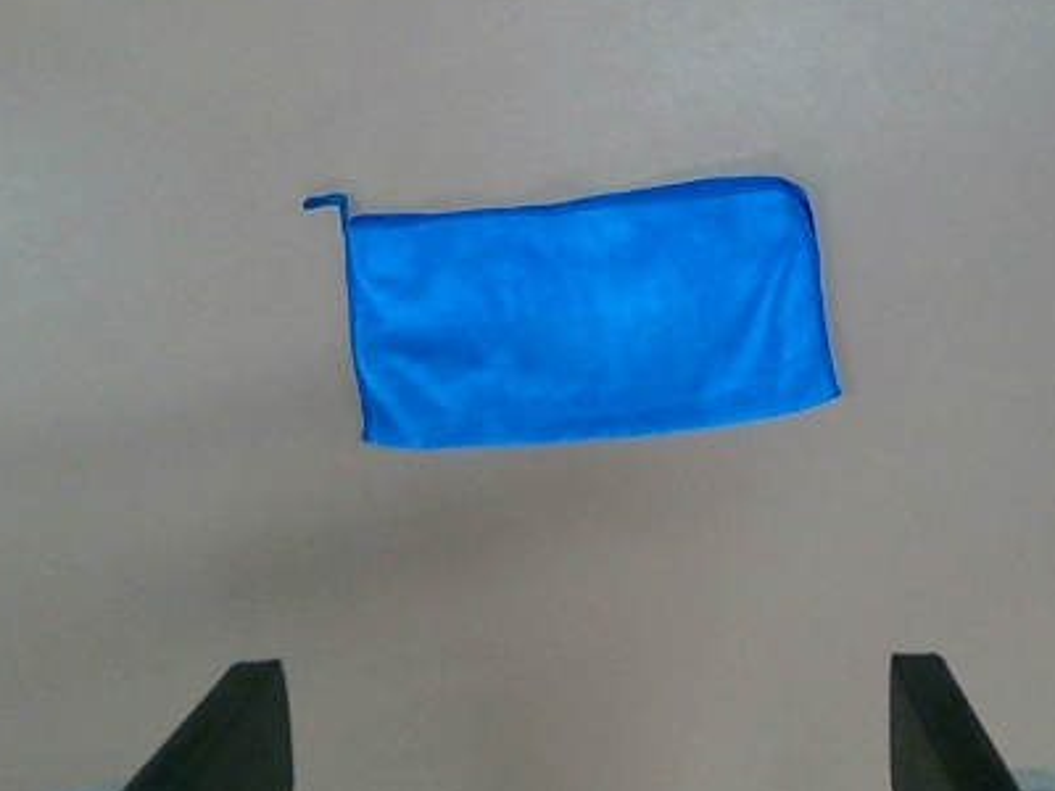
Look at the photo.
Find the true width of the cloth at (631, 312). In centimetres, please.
14.7 cm
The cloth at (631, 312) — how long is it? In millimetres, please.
About 292 mm, I think.
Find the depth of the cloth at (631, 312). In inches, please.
It's about 24.9 in away.
